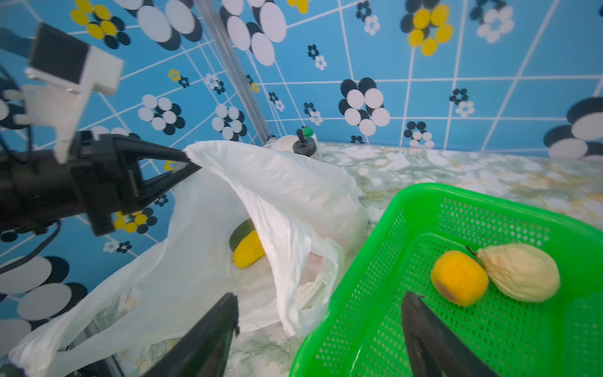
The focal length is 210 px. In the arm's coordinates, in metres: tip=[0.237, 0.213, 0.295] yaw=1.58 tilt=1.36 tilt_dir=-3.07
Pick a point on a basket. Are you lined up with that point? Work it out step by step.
Basket: pixel (526, 338)
Going straight down, the gripper lands: below the image
Offset right in the image ~ 0.207 m
Offset up in the image ~ 0.046 m
Image right, in the arm's axes = (cos(yaw), sin(yaw)) = (cos(1.58), sin(1.58)) = (-0.009, 1.000)
Image up, in the arm's axes = (-sin(yaw), cos(yaw)) = (-1.000, -0.009)
Move = offset right * image right + offset up * image up = 0.207 * (-0.009, 1.000) + 0.046 * (-1.000, -0.009) = (-0.048, 0.207) m
New position = tip + move = (0.237, 0.213) + (-0.048, 0.207) = (0.189, 0.420) m
Distance to move = sqrt((-0.048)**2 + 0.207**2) = 0.212 m
Lined up (within 0.02 m)? 0.212 >= 0.02, so no
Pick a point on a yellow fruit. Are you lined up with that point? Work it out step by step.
Yellow fruit: pixel (459, 278)
Going straight down, the gripper lands: below the image
Offset right in the image ~ 0.143 m
Offset up in the image ~ 0.101 m
Image right, in the arm's axes = (cos(yaw), sin(yaw)) = (cos(1.58), sin(1.58)) = (-0.009, 1.000)
Image up, in the arm's axes = (-sin(yaw), cos(yaw)) = (-1.000, -0.009)
Move = offset right * image right + offset up * image up = 0.143 * (-0.009, 1.000) + 0.101 * (-1.000, -0.009) = (-0.102, 0.142) m
New position = tip + move = (0.237, 0.213) + (-0.102, 0.142) = (0.135, 0.355) m
Distance to move = sqrt((-0.102)**2 + 0.142**2) = 0.175 m
Lined up (within 0.02 m)? 0.175 >= 0.02, so no
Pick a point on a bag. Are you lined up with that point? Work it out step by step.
Bag: pixel (296, 194)
Going straight down, the gripper lands: below the image
Offset right in the image ~ -0.059 m
Offset up in the image ~ 0.198 m
Image right, in the arm's axes = (cos(yaw), sin(yaw)) = (cos(1.58), sin(1.58)) = (-0.009, 1.000)
Image up, in the arm's axes = (-sin(yaw), cos(yaw)) = (-1.000, -0.009)
Move = offset right * image right + offset up * image up = -0.059 * (-0.009, 1.000) + 0.198 * (-1.000, -0.009) = (-0.197, -0.061) m
New position = tip + move = (0.237, 0.213) + (-0.197, -0.061) = (0.040, 0.152) m
Distance to move = sqrt((-0.197)**2 + (-0.061)**2) = 0.206 m
Lined up (within 0.02 m)? 0.206 >= 0.02, so no
